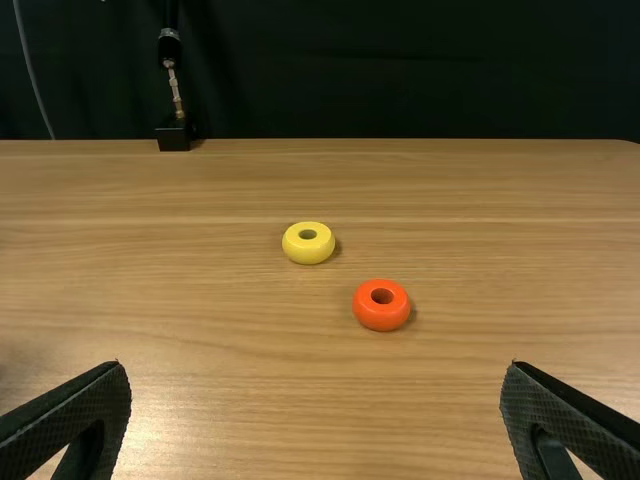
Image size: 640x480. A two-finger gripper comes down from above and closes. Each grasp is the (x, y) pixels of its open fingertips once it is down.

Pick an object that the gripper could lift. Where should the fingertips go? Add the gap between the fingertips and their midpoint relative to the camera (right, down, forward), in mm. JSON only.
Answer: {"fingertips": [[339, 305], [422, 318]], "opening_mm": 64, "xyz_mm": [51, 54, 301]}

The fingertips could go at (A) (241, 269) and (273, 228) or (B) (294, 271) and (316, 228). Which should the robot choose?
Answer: B

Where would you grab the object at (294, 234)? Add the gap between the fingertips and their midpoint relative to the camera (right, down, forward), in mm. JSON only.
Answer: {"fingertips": [[271, 250], [344, 248]], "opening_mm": 69, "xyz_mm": [-5, 7, 367]}

